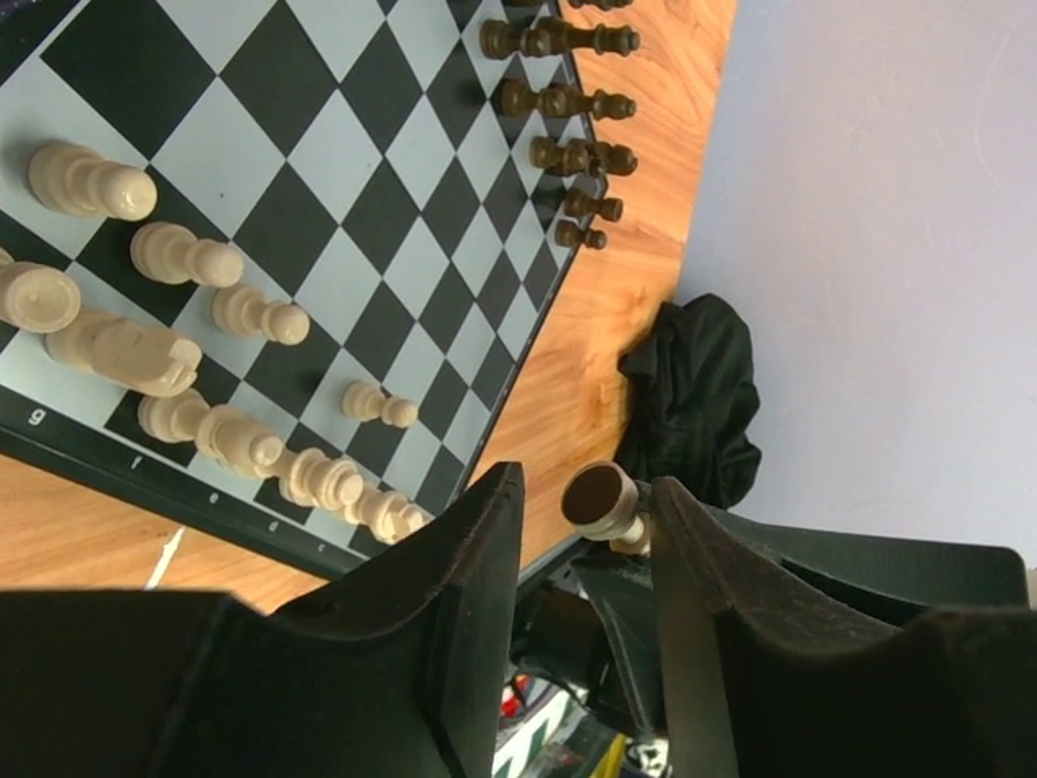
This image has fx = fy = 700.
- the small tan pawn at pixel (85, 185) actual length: 30 mm
